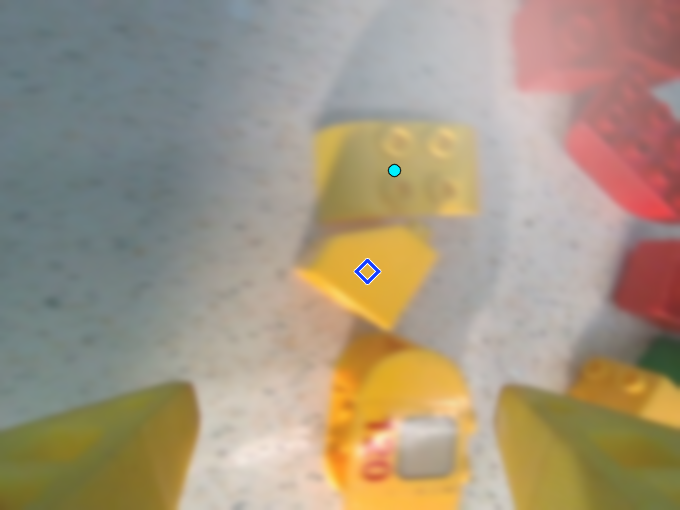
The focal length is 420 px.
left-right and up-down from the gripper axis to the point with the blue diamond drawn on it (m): right 0.006; up 0.013
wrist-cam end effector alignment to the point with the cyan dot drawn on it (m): right 0.015; up 0.036
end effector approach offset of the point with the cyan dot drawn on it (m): 0.067
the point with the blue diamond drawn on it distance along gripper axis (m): 0.040
